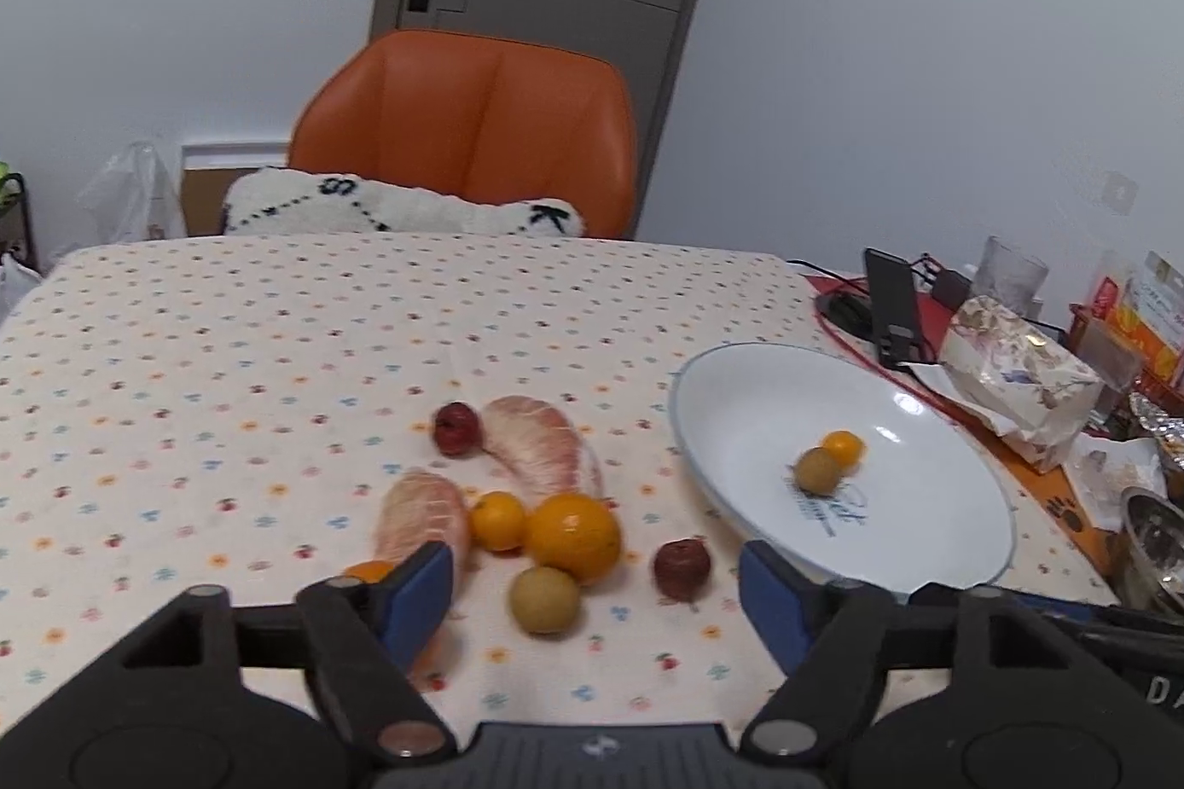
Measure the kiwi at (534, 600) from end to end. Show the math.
Actual span ≈ 2.6 cm
Edges: (507, 600), (579, 600)
Span in pixels = 579 − 507 = 72 px
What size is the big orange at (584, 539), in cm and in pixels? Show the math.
Actual span ≈ 3.8 cm
Edges: (530, 515), (619, 555)
Span in pixels = √((619 − 530)² + (555 − 515)²) = 98 px
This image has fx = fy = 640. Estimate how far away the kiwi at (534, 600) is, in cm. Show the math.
Depth = focal length × actual span ÷ span in pixels = 640 × 2.6 ÷ 72 = 23.1 cm
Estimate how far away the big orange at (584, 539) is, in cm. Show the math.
Depth = focal length × actual span ÷ span in pixels = 640 × 3.8 ÷ 98 = 24.8 cm
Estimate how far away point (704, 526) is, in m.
0.30
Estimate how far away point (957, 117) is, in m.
0.90
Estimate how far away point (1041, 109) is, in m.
0.74
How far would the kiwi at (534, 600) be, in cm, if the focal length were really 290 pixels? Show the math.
Depth = focal length × actual span ÷ span in pixels = 290 × 2.6 ÷ 72 = 10.5 cm
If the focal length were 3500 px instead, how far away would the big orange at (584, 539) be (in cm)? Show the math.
Depth = focal length × actual span ÷ span in pixels = 3500 × 3.8 ÷ 98 = 135.7 cm
